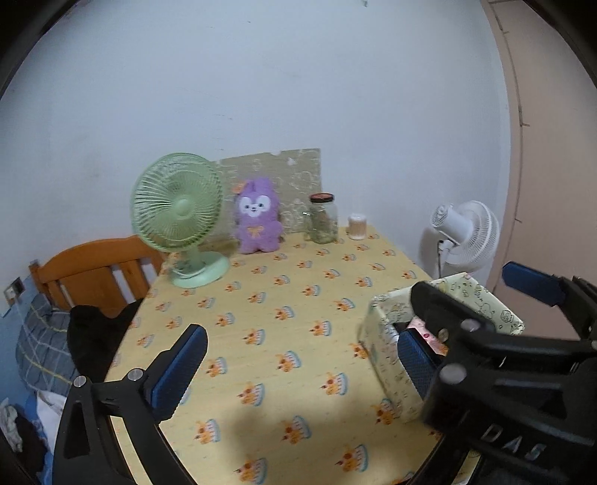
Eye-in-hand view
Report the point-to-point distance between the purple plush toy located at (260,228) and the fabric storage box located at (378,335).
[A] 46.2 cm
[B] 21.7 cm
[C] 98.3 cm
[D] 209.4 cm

[A]

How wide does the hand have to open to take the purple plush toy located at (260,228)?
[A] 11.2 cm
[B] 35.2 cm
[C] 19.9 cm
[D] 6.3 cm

[A]

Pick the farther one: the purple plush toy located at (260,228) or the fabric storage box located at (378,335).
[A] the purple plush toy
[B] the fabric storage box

[A]

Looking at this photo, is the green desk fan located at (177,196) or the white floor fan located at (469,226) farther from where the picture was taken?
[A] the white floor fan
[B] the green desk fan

[A]

